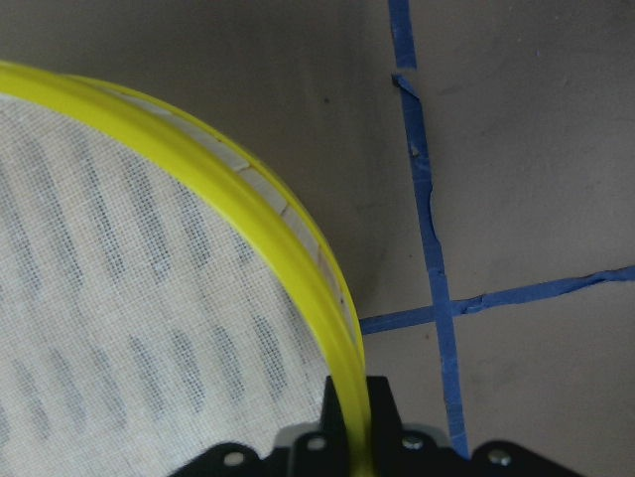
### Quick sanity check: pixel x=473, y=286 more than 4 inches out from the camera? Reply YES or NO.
YES

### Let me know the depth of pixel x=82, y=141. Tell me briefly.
Somewhere near 5.2 inches.

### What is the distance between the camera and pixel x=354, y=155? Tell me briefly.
It's about 9.3 inches away.

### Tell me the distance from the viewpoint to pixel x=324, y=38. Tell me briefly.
About 8.8 inches.

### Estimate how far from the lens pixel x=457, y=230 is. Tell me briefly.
Estimated at 9.8 inches.

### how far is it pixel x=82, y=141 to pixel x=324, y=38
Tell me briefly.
Around 5.3 inches.

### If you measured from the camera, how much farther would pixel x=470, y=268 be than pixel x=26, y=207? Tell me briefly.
Approximately 4.5 inches.

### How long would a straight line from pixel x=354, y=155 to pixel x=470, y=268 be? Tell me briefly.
approx 3.6 inches

